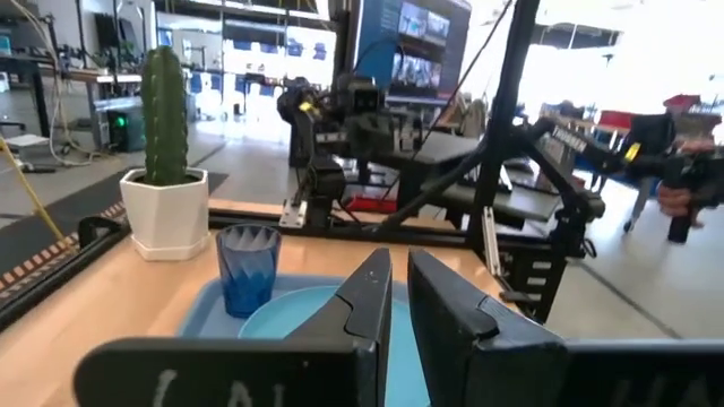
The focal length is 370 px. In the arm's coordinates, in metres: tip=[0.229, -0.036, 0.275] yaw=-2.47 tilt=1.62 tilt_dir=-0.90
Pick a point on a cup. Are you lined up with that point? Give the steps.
Cup: pixel (244, 266)
Going straight down, the gripper lands: below the image
Offset right in the image ≈ -0.145 m
Offset up in the image ≈ 0.324 m
Image right, in the arm's axes = (cos(yaw), sin(yaw)) = (cos(-2.47), sin(-2.47)) = (-0.783, -0.622)
Image up, in the arm's axes = (-sin(yaw), cos(yaw)) = (0.622, -0.783)
Move = offset right × image right + offset up × image up = -0.145 × (-0.783, -0.622) + 0.324 × (0.622, -0.783) = (0.315, -0.164) m
New position = tip + move = (0.229, -0.036) + (0.315, -0.164) = (0.544, -0.200) m
Distance to move = √(0.315² + (-0.164)²) = 0.355 m
Lined up (within 0.02 m)? 0.355 ≥ 0.02, so no
